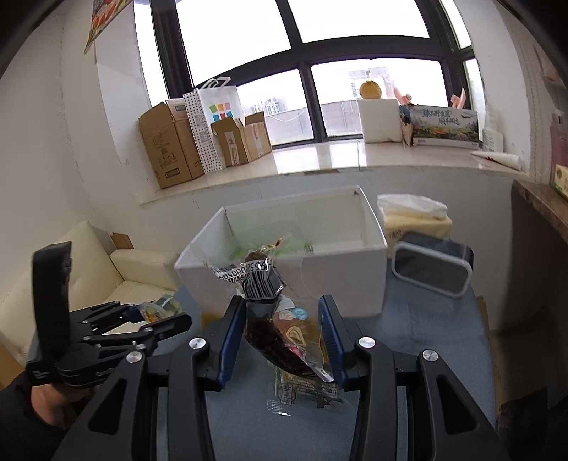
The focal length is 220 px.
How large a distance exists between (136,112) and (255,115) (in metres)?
0.598

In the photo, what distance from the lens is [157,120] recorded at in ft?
2.389

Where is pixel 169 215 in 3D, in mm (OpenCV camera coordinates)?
(-442, -117, 790)

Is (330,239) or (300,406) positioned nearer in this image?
(300,406)

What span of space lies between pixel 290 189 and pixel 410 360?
0.539 m

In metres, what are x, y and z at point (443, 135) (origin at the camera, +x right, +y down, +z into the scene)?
(0.594, -0.396, 0.550)

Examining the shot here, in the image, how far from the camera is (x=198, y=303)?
1.070ft

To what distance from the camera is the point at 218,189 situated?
0.645 metres

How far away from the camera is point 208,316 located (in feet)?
1.091

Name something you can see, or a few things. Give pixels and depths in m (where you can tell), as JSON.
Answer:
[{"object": "cream sofa", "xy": [107, 270], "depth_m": 1.000}, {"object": "crinkly clear snack packet", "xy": [284, 340]}]

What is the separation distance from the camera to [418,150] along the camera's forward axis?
54.7 cm

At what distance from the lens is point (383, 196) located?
0.337 metres

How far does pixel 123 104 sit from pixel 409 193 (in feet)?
3.879

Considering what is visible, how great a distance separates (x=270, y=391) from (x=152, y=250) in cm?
98.8

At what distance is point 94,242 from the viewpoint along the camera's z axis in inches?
36.79

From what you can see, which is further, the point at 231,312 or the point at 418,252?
the point at 418,252

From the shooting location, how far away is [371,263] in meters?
0.234

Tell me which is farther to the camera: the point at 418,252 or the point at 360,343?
the point at 418,252
